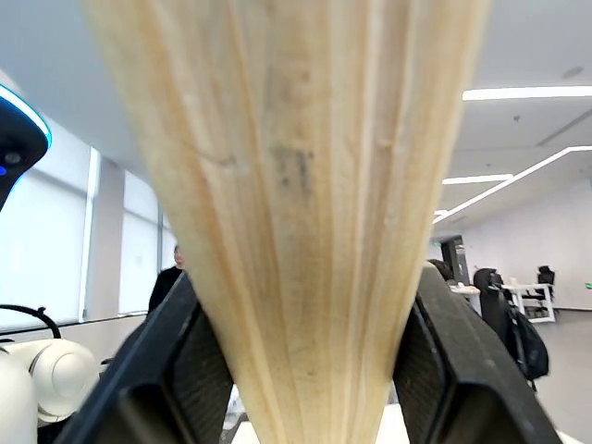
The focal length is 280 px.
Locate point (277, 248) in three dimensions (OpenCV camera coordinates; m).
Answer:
(-0.005, 0.002, 0.051)

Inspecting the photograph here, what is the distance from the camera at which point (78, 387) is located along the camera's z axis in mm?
257

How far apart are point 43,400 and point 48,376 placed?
20 millimetres

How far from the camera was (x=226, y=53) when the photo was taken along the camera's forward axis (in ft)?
0.111

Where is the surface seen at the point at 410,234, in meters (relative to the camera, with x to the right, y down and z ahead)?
(0.019, 0.000, 0.052)

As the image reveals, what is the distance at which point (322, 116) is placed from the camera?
0.039 meters

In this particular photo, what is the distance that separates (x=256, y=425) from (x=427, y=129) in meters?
0.089

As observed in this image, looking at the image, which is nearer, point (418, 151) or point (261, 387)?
point (418, 151)

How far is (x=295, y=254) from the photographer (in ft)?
0.170

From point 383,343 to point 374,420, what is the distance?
42mm

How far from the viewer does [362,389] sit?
0.240 ft

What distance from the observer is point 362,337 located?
6.2cm

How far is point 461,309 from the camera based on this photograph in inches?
2.31

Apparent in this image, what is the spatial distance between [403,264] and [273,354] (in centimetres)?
3.5

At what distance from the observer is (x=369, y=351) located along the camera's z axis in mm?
65

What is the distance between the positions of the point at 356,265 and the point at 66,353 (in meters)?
0.332

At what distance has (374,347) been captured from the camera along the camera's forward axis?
6.4cm

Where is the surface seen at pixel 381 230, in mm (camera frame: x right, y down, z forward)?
(13, -1, 51)

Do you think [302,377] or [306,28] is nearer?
[306,28]
